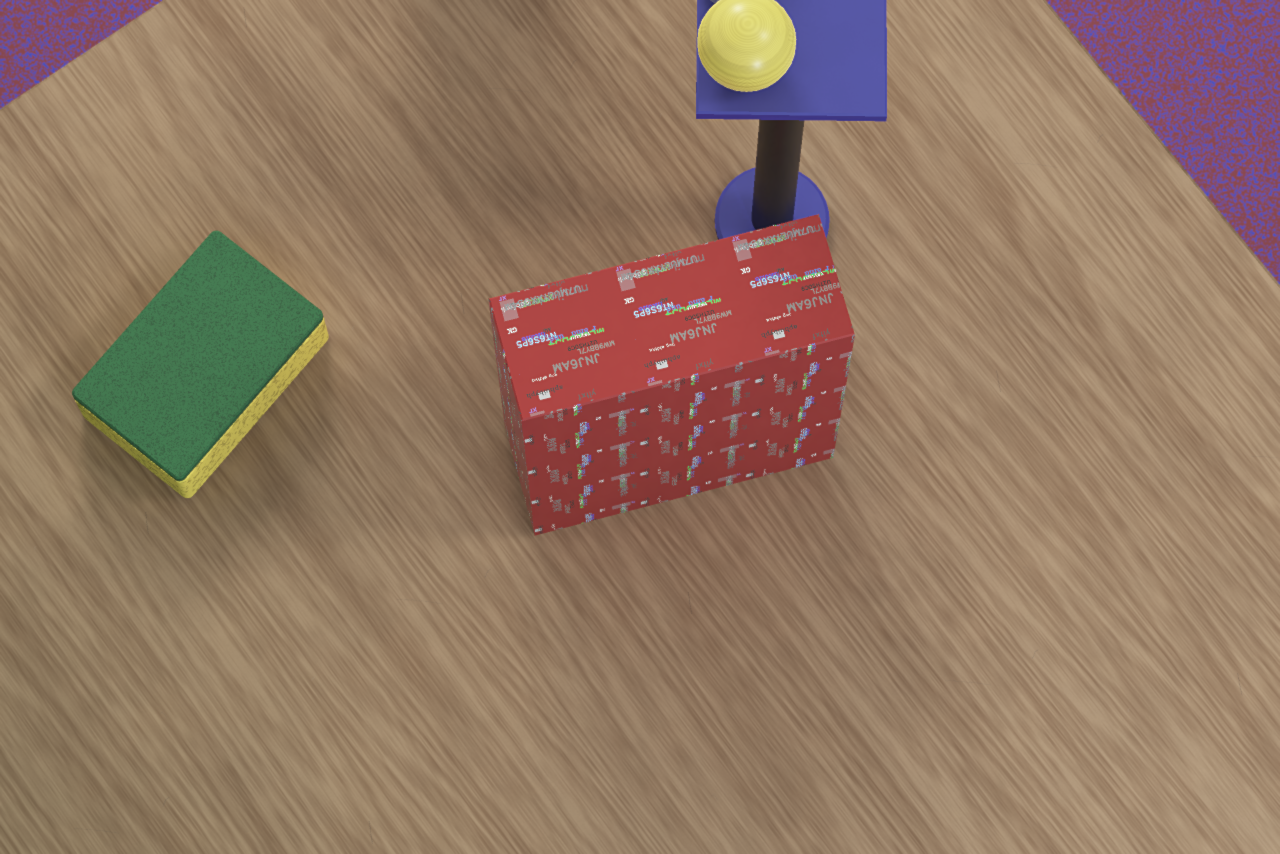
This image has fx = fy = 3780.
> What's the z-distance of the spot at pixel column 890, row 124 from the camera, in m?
1.94 m.
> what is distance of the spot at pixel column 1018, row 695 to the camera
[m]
1.86 m.
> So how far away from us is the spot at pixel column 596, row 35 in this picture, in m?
1.96 m.
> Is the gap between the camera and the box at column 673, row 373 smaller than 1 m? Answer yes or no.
No.
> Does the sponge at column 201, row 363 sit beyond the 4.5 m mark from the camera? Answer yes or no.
No.
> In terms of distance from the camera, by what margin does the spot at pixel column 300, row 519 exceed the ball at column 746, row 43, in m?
0.27 m.
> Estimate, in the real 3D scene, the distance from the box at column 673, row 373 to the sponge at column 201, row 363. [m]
0.29 m.
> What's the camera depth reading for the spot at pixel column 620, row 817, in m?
1.84 m.
